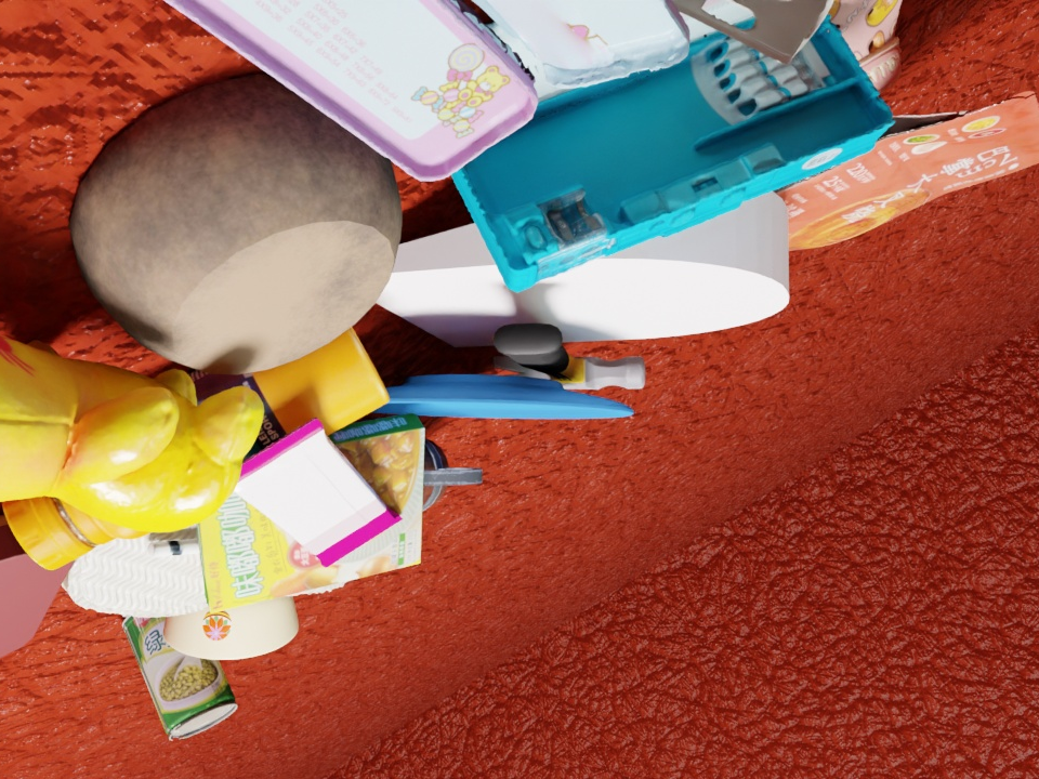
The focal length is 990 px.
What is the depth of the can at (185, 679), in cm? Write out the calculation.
Edges: (155, 618), (203, 732)
Physical span across the line of sight ≈ 11.5 cm
Apparent span = √((203 - 155)² + (732 - 618)²) = 124 px
Depth = focal length · physical span / apparent span = 990 · 11.5 / 124 = 91.8 cm
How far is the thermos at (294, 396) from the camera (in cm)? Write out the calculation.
Edges: (20, 547), (373, 364)
Physical span across the line of sight ≈ 24.8 cm
Apparent span = √((373 - 20)² + (547 - 364)²) = 398 px
Depth = focal length · physical span / apparent span = 990 · 24.8 / 398 = 61.7 cm
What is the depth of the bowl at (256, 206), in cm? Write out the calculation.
Edges: (69, 223), (403, 223)
Physical span across the line of sight ≈ 16.5 cm
Apparent span = 403 - 69 = 334 px
Depth = focal length · physical span / apparent span = 990 · 16.5 / 334 = 48.9 cm
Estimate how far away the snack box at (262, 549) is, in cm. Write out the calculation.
Edges: (199, 548), (423, 483)
Physical span across the line of sight ≈ 17.3 cm
Apparent span = √((423 - 199)² + (548 - 483)²) = 233 px
Depth = focal length · physical span / apparent span = 990 · 17.3 / 233 = 73.5 cm
